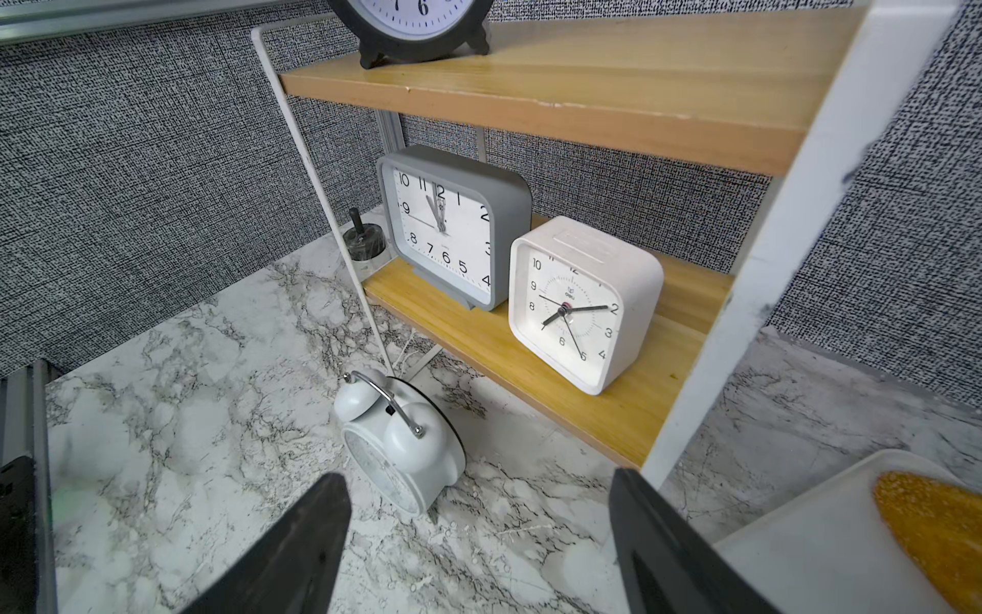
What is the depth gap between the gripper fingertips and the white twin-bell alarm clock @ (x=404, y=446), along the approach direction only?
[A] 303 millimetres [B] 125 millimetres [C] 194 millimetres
[B] 125 millimetres
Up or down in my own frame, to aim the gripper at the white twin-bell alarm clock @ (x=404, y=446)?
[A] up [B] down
[B] down
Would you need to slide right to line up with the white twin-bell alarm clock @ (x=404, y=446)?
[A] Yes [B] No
[B] No
